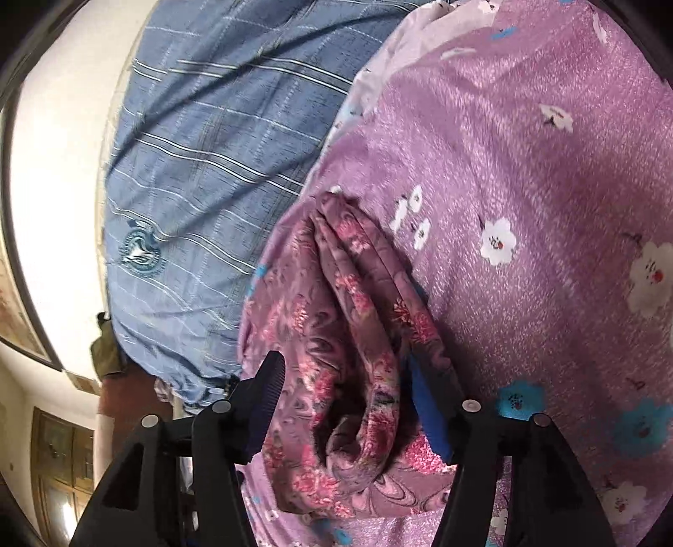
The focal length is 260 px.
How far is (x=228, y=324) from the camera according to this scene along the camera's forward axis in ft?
1.534

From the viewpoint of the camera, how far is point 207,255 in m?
0.393

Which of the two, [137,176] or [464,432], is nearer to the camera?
[464,432]

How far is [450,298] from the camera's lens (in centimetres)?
12.8

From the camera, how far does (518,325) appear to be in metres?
0.092

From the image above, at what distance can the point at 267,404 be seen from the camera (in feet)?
0.293

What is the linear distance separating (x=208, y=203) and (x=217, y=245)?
0.074 metres

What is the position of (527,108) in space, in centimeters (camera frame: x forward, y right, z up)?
(6.3, 7.5, 7.1)

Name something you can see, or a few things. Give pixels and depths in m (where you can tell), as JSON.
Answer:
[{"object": "purple blanket", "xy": [525, 210], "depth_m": 0.082}, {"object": "white wall", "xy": [55, 189]}, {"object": "garment", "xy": [336, 336]}, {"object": "blue plaid sheet", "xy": [202, 160], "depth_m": 0.295}, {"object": "wooden cabinet", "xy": [63, 463]}]

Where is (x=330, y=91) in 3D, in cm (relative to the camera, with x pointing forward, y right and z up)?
(24.0, -1.1, 22.9)

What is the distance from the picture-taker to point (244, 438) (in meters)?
0.070

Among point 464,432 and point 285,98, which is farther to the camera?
point 285,98

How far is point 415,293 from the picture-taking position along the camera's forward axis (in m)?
0.143

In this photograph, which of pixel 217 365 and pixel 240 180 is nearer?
pixel 240 180

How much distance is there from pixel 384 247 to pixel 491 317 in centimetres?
8.9

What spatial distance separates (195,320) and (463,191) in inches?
20.69

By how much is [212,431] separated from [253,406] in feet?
0.063

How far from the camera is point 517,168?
75 millimetres
